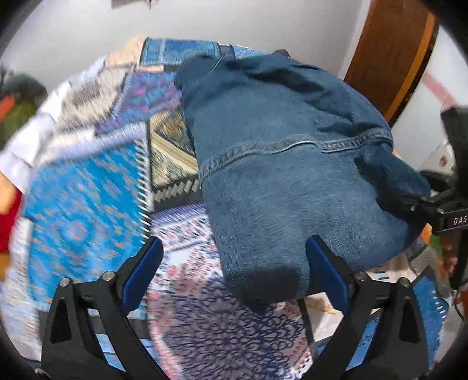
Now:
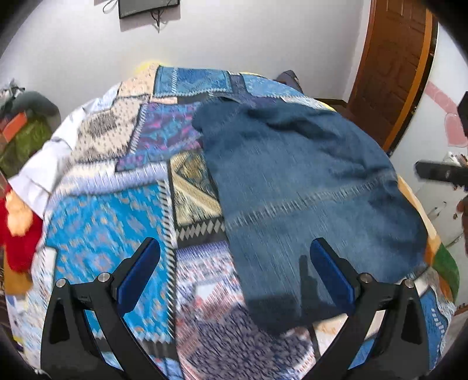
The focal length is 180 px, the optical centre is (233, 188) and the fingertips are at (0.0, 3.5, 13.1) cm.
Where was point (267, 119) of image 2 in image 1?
[248, 69]
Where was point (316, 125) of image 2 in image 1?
[299, 75]
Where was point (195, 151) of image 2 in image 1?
[177, 110]
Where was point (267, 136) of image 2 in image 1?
[247, 86]
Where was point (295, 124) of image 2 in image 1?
[277, 76]
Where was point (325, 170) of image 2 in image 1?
[309, 121]
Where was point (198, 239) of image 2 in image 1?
[174, 200]
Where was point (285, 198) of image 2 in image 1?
[265, 141]
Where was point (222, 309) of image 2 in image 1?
[198, 279]
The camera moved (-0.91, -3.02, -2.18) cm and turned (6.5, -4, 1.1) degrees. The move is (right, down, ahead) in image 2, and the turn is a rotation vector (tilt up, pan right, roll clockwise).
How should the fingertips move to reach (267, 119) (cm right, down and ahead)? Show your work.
In image 1: (248, 69)
Lens distortion: too large to triangulate
Estimated depth ≈ 21.3 cm
Right of the camera ≈ 4.3 cm
Down from the camera ≈ -8.8 cm
From the fingertips = (right, down, depth) − fingertips = (4.3, -8.8, 21.3) − (0.0, 3.5, 13.1) = (4.3, -12.3, 8.2) cm
If I closed now, would that point be between the fingertips? no
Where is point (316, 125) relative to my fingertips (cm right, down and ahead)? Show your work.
In image 1: (299, 75)
Lens distortion: too large to triangulate
Estimated depth ≈ 18.4 cm
Right of the camera ≈ 9.5 cm
Down from the camera ≈ -7.3 cm
From the fingertips = (right, down, depth) − fingertips = (9.5, -7.3, 18.4) − (0.0, 3.5, 13.1) = (9.5, -10.8, 5.3) cm
If I closed now, would that point be between the fingertips? no
